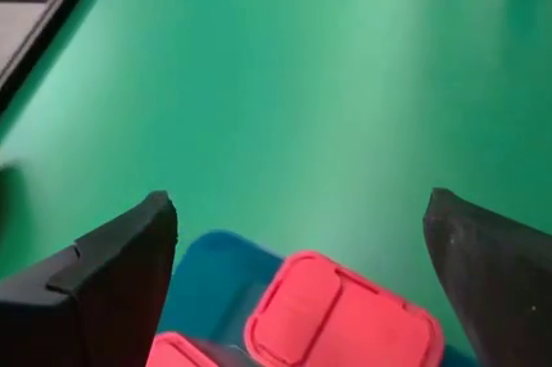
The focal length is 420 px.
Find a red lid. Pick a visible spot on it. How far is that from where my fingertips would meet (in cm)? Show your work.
Where the fingertips would meet: at (300, 212), depth: about 11.0 cm
Red lid: at (330, 321), depth: about 15.5 cm
Ahead = object depth - fingertip depth = 15.5 - 11.0 = 4.5 cm
Right of the fingertips: about 1.6 cm
Down from the fingertips: about 4.9 cm
Total distance = sqrt(ahead^2 + right^2 + down^2) = sqrt(4.5^2 + 1.6^2 + 4.9^2) = 6.8 cm
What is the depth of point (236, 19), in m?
0.392
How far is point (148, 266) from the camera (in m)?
0.083
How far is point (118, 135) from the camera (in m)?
0.361
